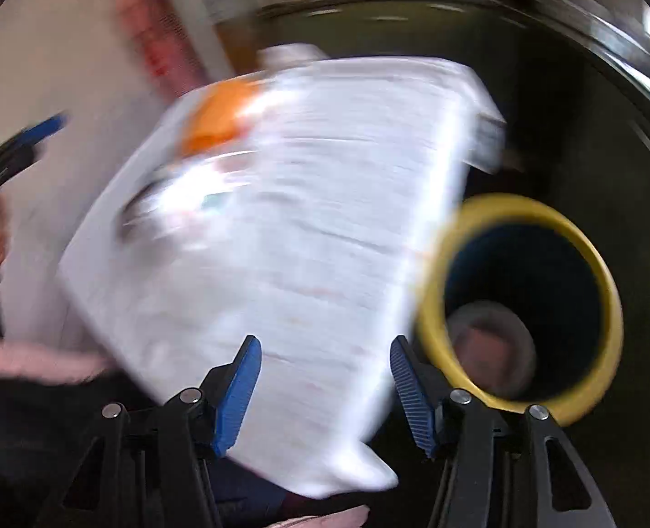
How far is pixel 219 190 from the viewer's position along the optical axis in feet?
0.973

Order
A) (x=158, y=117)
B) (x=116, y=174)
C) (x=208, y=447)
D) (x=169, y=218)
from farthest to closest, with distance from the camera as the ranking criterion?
(x=158, y=117) > (x=116, y=174) > (x=169, y=218) > (x=208, y=447)

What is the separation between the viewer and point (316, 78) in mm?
401

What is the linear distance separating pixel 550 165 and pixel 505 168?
14.89 inches

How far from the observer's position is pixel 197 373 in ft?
0.618

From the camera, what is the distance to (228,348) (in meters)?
0.194

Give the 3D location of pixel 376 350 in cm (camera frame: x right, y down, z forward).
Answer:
(3.3, 5.5, 17.1)

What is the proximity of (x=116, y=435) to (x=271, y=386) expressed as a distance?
0.426 feet

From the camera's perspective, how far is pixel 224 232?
0.841 ft

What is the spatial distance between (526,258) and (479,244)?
0.232 feet

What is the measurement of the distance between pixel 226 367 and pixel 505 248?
0.304 metres

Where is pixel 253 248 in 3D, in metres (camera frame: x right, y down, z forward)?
(-0.061, -0.013, 0.236)

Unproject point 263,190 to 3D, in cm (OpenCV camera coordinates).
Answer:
(-6.2, -7.5, 27.4)

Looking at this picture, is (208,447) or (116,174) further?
(116,174)

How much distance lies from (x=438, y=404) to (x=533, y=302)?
12.36 inches

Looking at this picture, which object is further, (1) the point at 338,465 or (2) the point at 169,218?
(2) the point at 169,218

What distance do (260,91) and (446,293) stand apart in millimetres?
349

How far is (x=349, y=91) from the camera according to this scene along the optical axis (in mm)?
354

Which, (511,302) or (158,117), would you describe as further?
(158,117)

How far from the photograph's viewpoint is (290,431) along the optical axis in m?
0.155

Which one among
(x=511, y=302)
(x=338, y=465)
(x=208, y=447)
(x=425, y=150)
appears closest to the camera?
(x=208, y=447)

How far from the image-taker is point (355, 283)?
198 millimetres

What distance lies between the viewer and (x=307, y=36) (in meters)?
1.174
